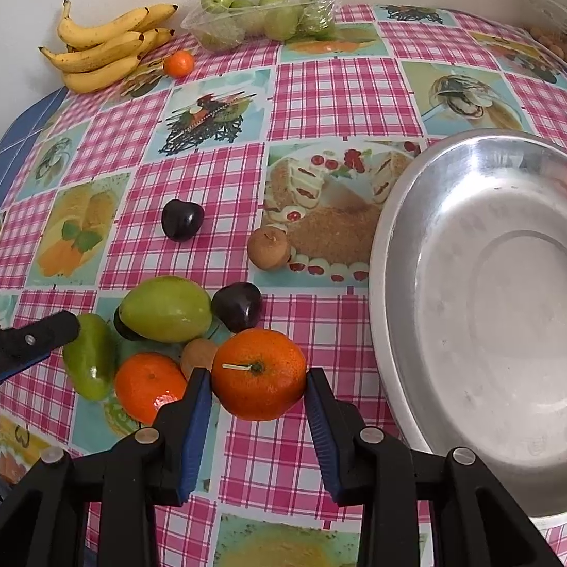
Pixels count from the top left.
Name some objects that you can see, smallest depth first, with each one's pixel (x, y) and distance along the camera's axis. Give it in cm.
- green fruit: [170, 309]; 15.6 cm
- green fruit: [89, 360]; 17.4 cm
- green fruit: [331, 32]; 26.8 cm
- green fruit: [223, 34]; 27.3 cm
- yellow banana bunch: [124, 45]; 31.4 cm
- yellow banana bunch: [91, 81]; 36.3 cm

